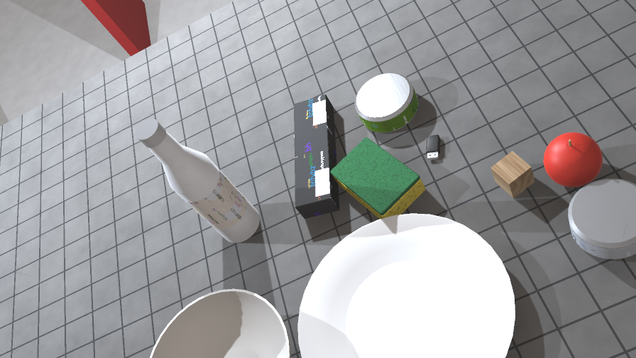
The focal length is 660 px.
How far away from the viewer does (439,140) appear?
0.873 meters

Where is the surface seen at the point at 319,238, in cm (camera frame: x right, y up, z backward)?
(0.1, -7.8, -87.3)

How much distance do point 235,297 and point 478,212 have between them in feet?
1.040

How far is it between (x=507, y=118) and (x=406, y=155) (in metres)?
0.139

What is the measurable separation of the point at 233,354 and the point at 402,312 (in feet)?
0.723

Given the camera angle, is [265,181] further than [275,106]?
No

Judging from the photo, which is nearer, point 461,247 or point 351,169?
point 461,247

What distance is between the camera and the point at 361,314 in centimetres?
78.6

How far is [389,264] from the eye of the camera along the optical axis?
2.648 feet

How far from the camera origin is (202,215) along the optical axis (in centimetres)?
86.7

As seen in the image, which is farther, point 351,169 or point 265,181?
point 265,181

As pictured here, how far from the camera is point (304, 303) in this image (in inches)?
31.56

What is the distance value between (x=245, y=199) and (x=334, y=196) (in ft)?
0.405

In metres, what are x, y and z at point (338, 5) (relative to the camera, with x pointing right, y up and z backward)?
(0.035, 0.290, -1.109)

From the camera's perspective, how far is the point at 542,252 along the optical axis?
0.745m

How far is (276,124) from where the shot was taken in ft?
3.332

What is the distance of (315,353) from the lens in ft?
2.515

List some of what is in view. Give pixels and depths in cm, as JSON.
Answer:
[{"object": "can", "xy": [386, 102], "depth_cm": 90.6}, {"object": "sponge", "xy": [377, 180], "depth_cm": 84.4}, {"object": "bottle", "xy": [201, 184], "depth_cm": 81.4}, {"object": "block", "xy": [512, 174], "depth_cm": 77.4}]
